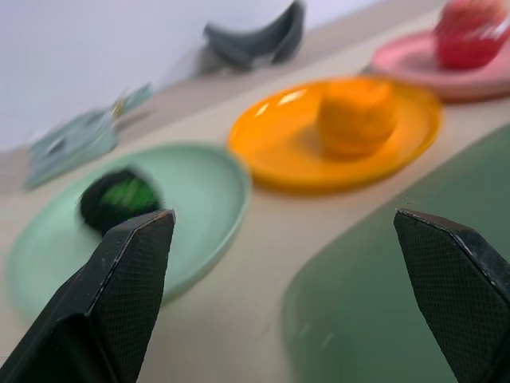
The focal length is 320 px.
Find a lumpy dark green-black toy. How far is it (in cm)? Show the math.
Location: (119, 197)
Endpoints: (81, 216), (149, 183)
Size in pixels = √((149 − 81)² + (216 − 183)²) = 76 px
Physical size ≈ 5.1 cm
Depth = focal length × physical size ÷ size in pixels = 320 × 5.1 ÷ 76 = 21.5 cm
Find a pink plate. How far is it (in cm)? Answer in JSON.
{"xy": [406, 60], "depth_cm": 39.3}
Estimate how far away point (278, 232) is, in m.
0.222
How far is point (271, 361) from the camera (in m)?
0.152
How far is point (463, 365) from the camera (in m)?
0.069
